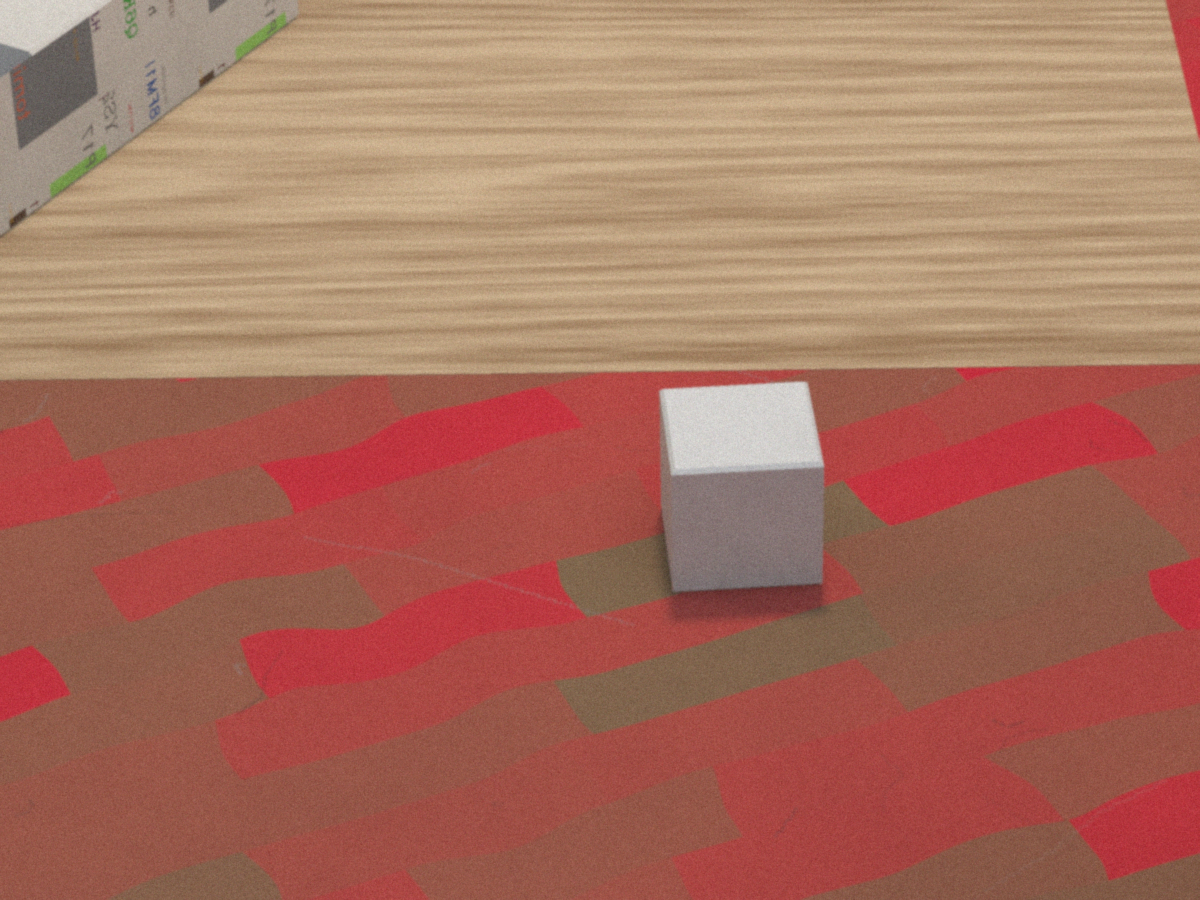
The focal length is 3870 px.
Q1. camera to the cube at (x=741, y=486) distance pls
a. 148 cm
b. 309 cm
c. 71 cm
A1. c

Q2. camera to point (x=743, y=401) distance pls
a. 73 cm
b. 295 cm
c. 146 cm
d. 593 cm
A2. a

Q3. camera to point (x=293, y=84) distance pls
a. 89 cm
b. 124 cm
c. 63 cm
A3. a

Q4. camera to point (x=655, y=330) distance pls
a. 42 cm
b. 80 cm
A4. b

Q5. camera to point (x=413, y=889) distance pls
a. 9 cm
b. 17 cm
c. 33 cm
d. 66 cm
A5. d

